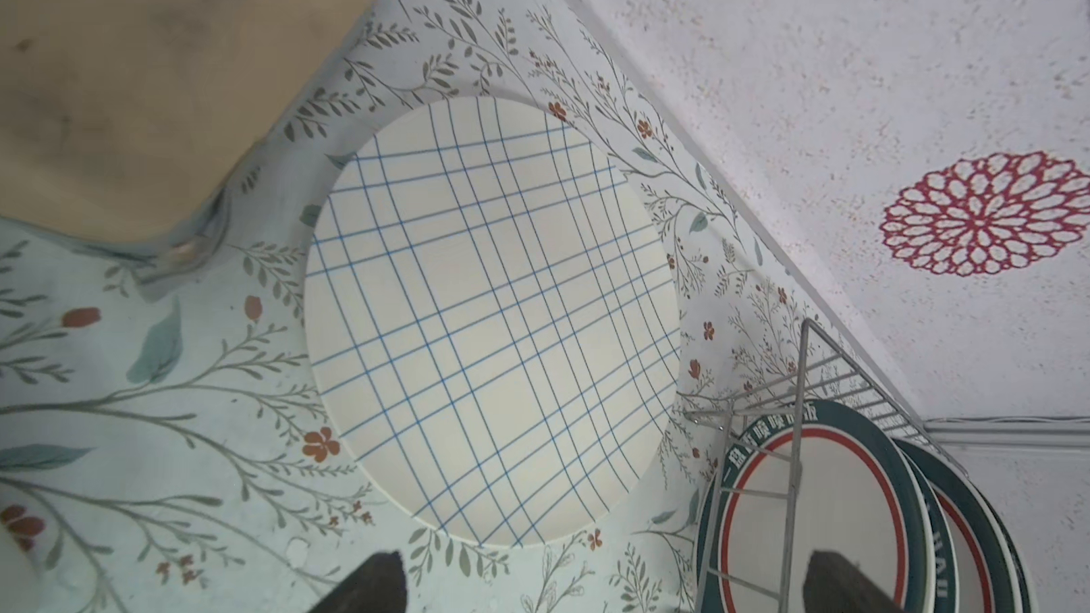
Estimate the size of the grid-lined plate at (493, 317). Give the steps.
Real size ≈ 24.3 cm
Opposite edges: (482, 98), (501, 544)
Size in pixels = √((501 - 482)² + (544 - 98)²) = 446 px
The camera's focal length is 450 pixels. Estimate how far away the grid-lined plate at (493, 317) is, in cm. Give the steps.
Distance = focal length · real size / size in pixels = 450 · 24.3 / 446 = 24.5 cm
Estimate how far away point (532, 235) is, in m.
0.30
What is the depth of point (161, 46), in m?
0.16
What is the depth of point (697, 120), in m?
0.46
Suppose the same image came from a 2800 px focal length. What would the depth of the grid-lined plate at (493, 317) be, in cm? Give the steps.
Distance = focal length · real size / size in pixels = 2800 · 24.3 / 446 = 152.6 cm
